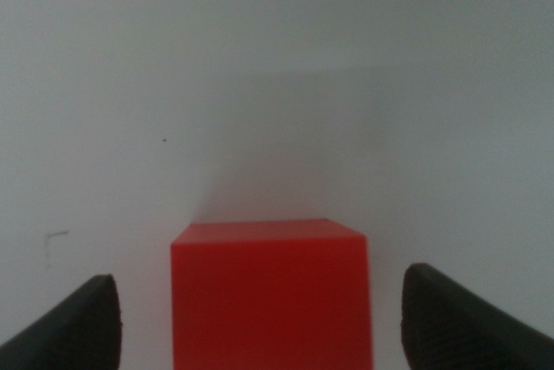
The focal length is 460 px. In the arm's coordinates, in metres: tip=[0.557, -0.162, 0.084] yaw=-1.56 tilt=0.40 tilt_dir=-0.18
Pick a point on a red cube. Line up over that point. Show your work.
Red cube: at (271, 293)
Spot straight below the gripper: (255, 284)
Offset right in the picture ≈ 0.005 m
Offset up in the picture ≈ -0.003 m
Picture right, in the arm's axes = (cos(yaw), sin(yaw)) = (cos(-1.56), sin(-1.56)) = (0.011, -1.000)
Picture up, in the arm's axes = (-sin(yaw), cos(yaw)) = (1.000, 0.011)
Move = offset right × picture right + offset up × picture up = 0.005 × (0.011, -1.000) + (-0.003) × (1.000, 0.011) = (-0.003, -0.005) m
Target = tip + move = (0.557, -0.162) + (-0.003, -0.005) = (0.554, -0.167) m
Length of the move = √((-0.003)² + (-0.005)²) = 0.006 m
Lined up before the move (within 0.02 m)? 0.006 < 0.02, so yes
